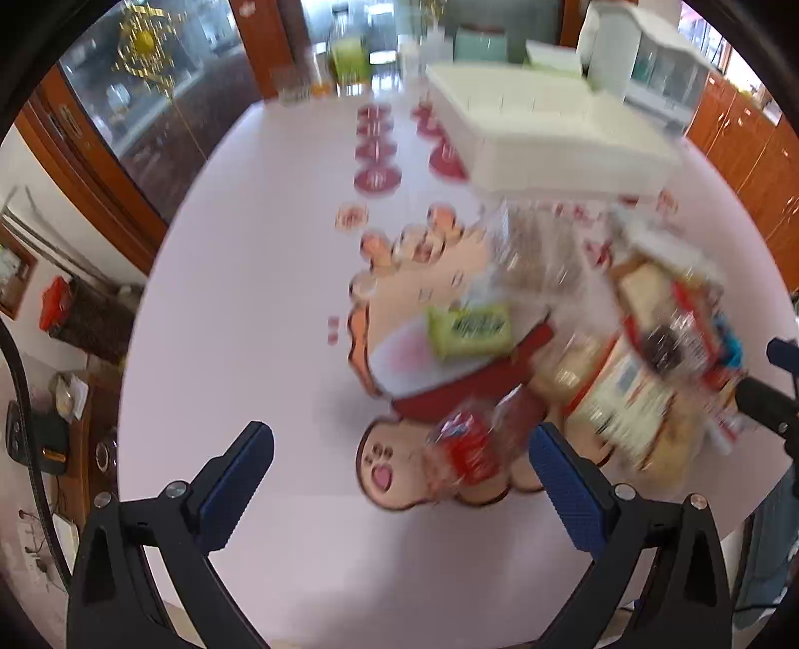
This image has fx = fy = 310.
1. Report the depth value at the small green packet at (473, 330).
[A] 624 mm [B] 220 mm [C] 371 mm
[B]
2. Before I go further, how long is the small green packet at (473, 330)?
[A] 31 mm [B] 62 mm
[B]
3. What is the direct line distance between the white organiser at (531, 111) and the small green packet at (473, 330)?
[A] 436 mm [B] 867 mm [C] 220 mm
[A]
